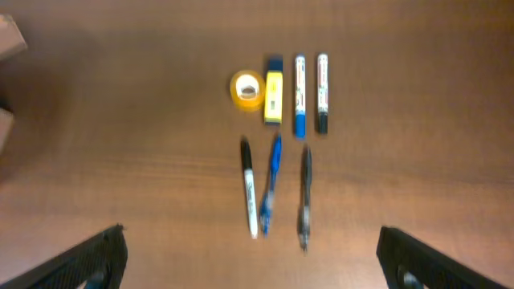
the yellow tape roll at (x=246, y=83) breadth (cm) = 5.3
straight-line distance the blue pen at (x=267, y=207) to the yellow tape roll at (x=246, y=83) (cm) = 19.2
